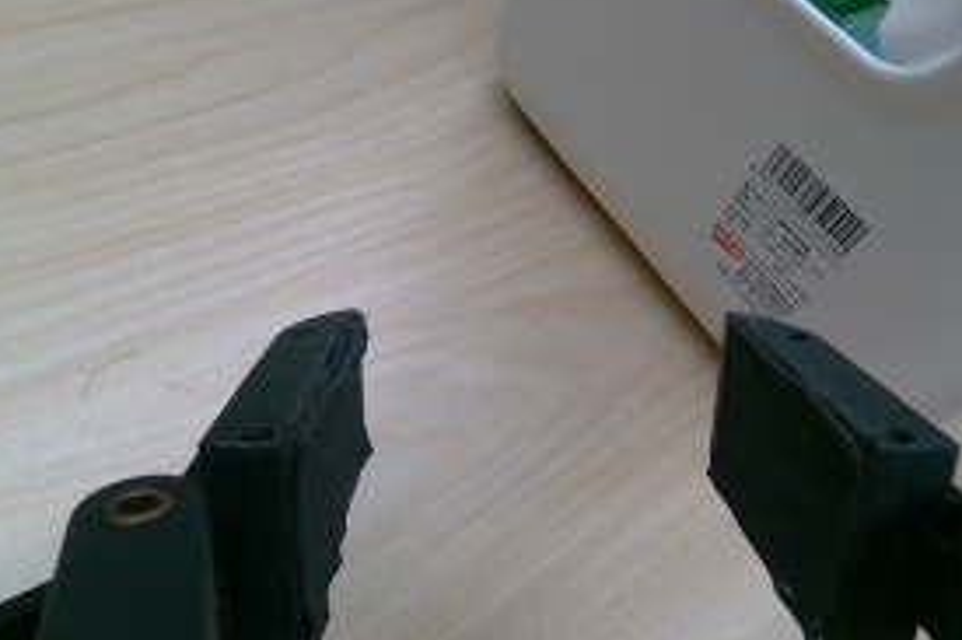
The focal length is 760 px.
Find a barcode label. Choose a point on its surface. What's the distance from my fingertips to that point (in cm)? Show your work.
Where the fingertips would meet: pixel (548, 379), depth: about 11.2 cm
Barcode label: pixel (841, 229), depth: about 14.2 cm
Forward = object depth - fingertip depth = 14.2 - 11.2 = 3.0 cm
Right of the fingertips: about 5.8 cm
Down from the fingertips: about -2.6 cm
Straight-line distance = sqrt(forward^2 + right^2 + down^2) = sqrt(3.0^2 + 5.8^2 + (-2.6)^2) = 7.0 cm
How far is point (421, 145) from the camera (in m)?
0.22
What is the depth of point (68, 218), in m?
0.18
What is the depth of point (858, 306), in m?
0.15
